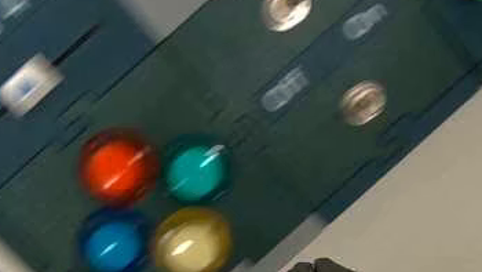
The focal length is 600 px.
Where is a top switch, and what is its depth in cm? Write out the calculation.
Pixel: (289, 6)
Edges: (262, 8), (311, 8)
Size in the image = 311 - 262 = 49 px
Physical size: about 2.1 cm
Depth = focal length * physical size / size in the image = 600 * 2.1 / 49 = 25.7 cm
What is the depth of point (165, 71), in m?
0.252
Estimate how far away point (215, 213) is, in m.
0.264
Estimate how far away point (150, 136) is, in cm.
25.5
